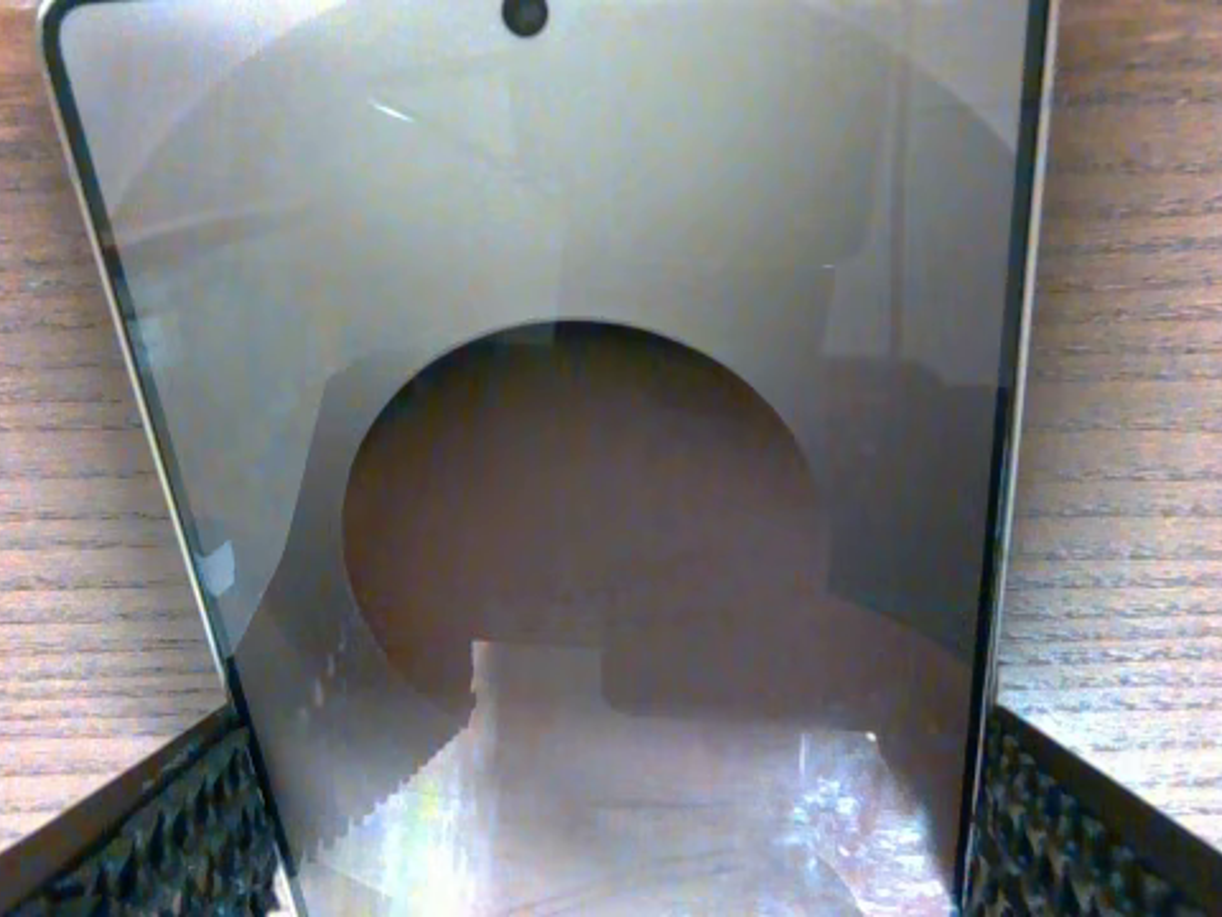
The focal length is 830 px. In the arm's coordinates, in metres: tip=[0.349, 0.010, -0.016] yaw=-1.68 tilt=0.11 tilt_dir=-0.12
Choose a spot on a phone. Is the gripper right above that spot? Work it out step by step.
Phone: pixel (566, 263)
Going straight down, the gripper lands at: (630, 751)
Offset right in the picture ≈ -0.006 m
Offset up in the picture ≈ 0.056 m
Picture right, in the arm's axes = (cos(yaw), sin(yaw)) = (cos(-1.68), sin(-1.68)) = (-0.109, -0.994)
Picture up, in the arm's axes = (-sin(yaw), cos(yaw)) = (0.994, -0.109)
Move = offset right × picture right + offset up × picture up = -0.006 × (-0.109, -0.994) + 0.056 × (0.994, -0.109) = (0.056, 0.000) m
Target = tip + move = (0.349, 0.010) + (0.056, 0.000) = (0.405, 0.010) m
Distance to move = √(0.056² + 0.000²) = 0.056 m
Lined up (within 0.02 m)? 0.056 ≥ 0.02, so no
